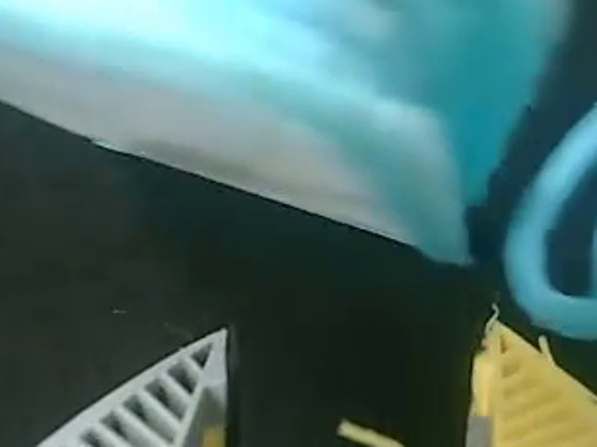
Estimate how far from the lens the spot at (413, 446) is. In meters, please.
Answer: ~0.237 m
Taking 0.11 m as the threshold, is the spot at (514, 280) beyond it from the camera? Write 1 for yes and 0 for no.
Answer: 1
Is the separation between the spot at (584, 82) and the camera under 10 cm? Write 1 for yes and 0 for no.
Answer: 0
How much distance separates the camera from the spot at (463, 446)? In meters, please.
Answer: ~0.242 m
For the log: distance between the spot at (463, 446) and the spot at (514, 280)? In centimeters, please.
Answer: ~4.9 cm
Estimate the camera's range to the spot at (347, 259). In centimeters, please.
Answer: ~26.7 cm
